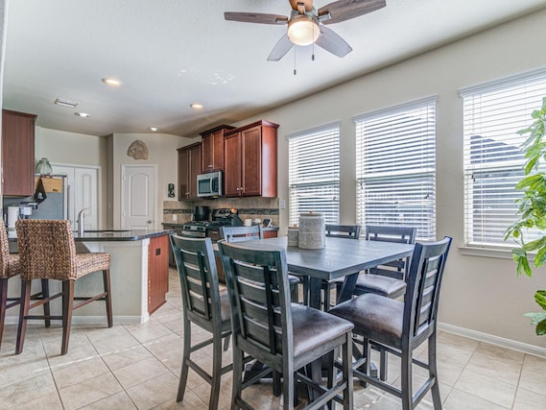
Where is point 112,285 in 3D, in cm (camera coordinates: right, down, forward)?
(-157, 79, 292)

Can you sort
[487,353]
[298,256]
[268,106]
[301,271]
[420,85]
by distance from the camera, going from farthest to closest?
1. [268,106]
2. [420,85]
3. [487,353]
4. [298,256]
5. [301,271]

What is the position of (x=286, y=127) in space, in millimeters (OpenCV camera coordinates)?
(202, -1136, 4233)

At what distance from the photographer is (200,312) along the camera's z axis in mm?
1658

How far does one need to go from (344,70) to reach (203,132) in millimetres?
2846

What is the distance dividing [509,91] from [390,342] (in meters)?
2.30

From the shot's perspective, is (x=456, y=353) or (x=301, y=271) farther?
(x=456, y=353)

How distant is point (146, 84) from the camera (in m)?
3.57

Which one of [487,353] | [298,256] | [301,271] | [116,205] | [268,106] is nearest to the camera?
[301,271]

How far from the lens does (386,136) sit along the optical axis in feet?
10.2

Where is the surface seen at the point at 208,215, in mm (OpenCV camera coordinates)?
(-1275, 210, 5857)

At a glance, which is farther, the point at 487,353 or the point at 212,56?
the point at 212,56

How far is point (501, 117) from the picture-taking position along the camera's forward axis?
2.33 meters

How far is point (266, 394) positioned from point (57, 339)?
198 centimetres

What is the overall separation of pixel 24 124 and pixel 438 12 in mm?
5111

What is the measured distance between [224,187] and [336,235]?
2542 millimetres

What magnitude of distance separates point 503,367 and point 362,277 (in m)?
1.13

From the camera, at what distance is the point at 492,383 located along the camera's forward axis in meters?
1.83

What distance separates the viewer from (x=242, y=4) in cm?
215

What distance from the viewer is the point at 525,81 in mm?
2206

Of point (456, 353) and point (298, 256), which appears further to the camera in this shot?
point (456, 353)

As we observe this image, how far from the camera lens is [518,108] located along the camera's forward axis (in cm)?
225

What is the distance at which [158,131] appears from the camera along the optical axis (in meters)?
5.72
